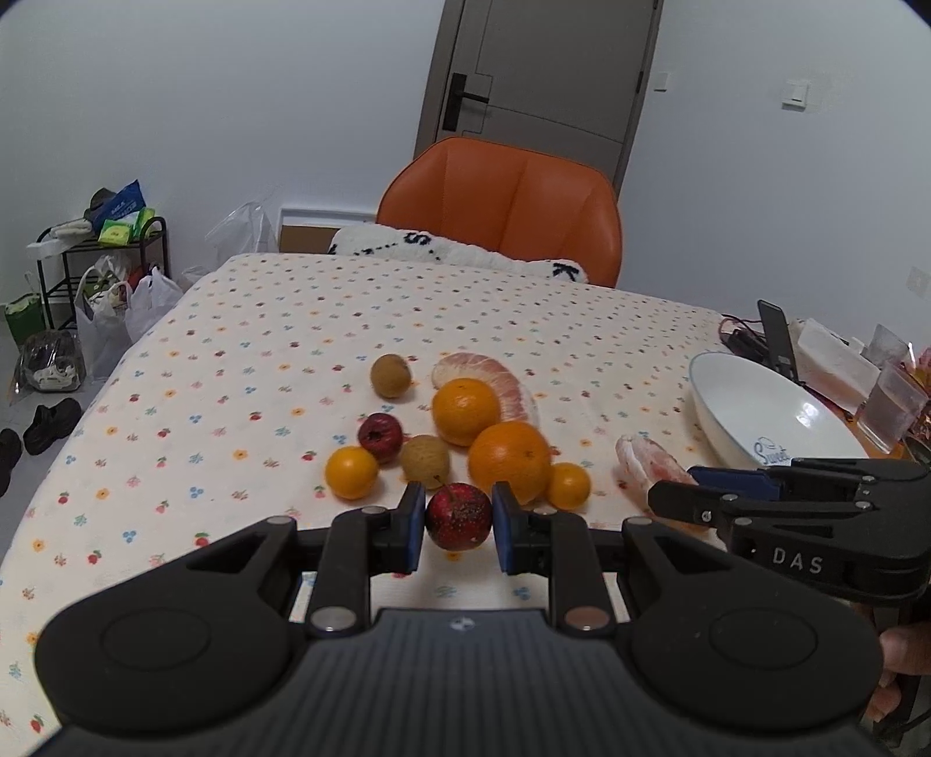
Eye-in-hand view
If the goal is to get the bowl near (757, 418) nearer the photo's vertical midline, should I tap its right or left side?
Right
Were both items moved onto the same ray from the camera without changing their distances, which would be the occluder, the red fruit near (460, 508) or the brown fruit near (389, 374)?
The red fruit
